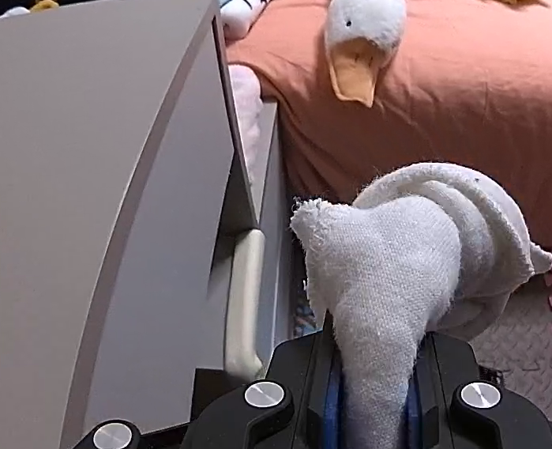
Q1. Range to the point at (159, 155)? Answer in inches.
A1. Approx. 11.1 in

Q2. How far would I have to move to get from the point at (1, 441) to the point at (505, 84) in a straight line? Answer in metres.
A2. Approx. 0.828 m

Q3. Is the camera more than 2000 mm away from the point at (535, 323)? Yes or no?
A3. No

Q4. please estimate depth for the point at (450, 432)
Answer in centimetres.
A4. Approx. 7.1 cm

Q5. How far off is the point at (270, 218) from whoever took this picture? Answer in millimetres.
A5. Approx. 716 mm

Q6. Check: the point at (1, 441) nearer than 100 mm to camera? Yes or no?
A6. No

